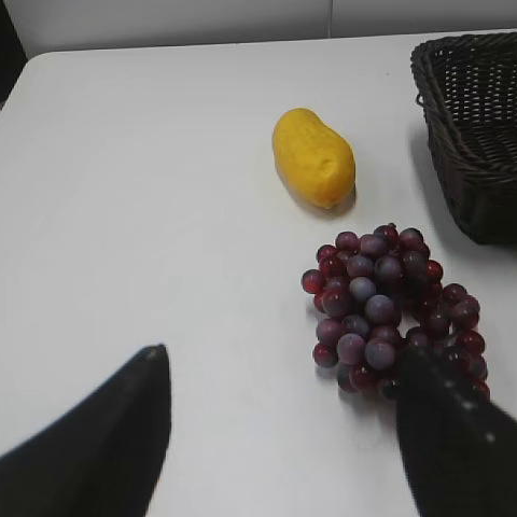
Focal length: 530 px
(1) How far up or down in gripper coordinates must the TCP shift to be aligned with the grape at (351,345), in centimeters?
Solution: Down by 10.3 cm
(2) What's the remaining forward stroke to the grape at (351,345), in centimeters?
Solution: 17.8 cm
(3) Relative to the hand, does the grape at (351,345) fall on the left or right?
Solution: Right
